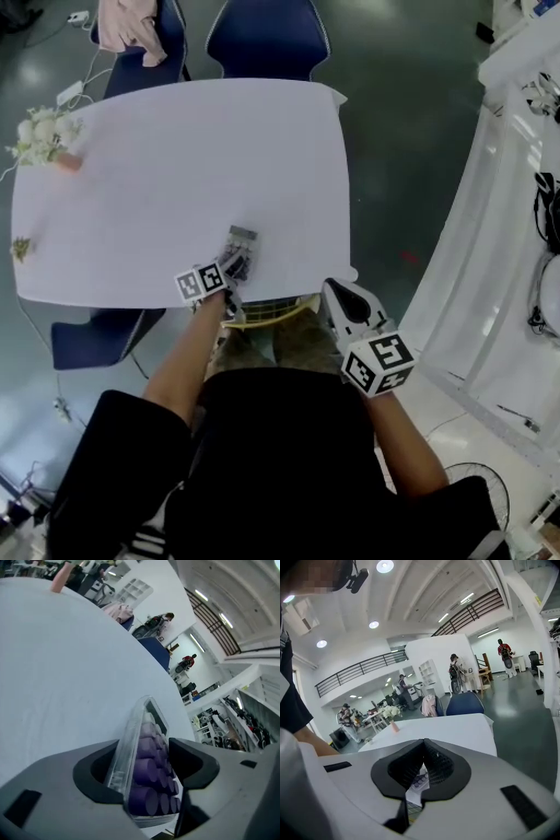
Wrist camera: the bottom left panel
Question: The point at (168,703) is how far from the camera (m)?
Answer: 0.335 m

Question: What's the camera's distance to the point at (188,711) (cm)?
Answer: 177.7 cm

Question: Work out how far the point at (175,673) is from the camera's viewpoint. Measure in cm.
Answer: 365.5 cm

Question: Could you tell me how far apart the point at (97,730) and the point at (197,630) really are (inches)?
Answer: 181.4 in

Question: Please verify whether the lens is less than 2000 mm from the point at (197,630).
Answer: no

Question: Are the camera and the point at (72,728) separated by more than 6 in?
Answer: no

